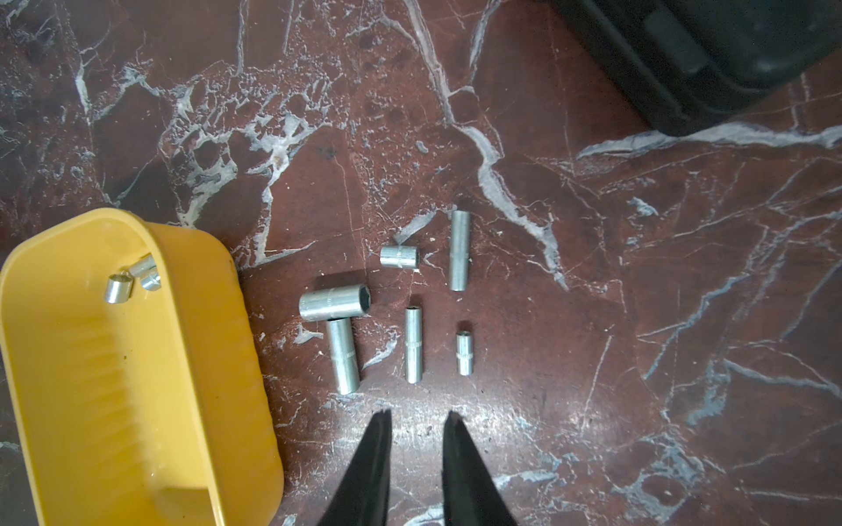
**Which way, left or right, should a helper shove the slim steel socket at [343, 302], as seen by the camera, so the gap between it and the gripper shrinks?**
right

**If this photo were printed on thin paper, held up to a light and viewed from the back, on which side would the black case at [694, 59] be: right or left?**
left

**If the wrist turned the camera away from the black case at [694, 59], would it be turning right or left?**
left

